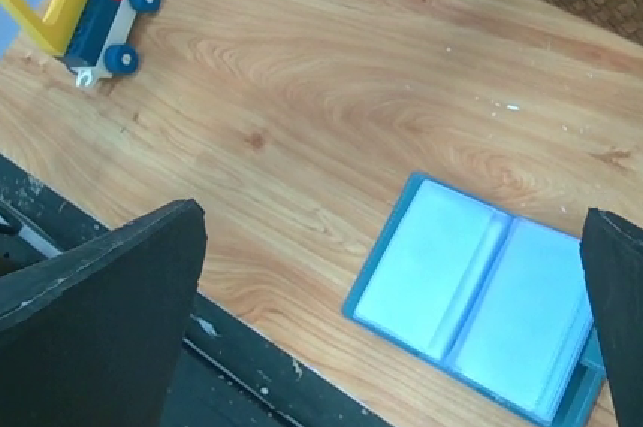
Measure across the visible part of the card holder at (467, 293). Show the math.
Real span: about 10.0 cm
Edge pixels: (457, 378), (538, 224)
Span in pixels = sqrt((538 - 457)^2 + (378 - 224)^2) = 174 px
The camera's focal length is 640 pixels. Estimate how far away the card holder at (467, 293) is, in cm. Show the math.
Distance from the camera = focal length * real span / span in pixels = 640 * 10.0 / 174 = 36.8 cm
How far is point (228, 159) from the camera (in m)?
0.497
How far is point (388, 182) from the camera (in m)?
0.440
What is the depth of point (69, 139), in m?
0.565
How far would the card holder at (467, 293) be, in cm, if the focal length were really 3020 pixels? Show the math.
Distance from the camera = focal length * real span / span in pixels = 3020 * 10.0 / 174 = 173.6 cm
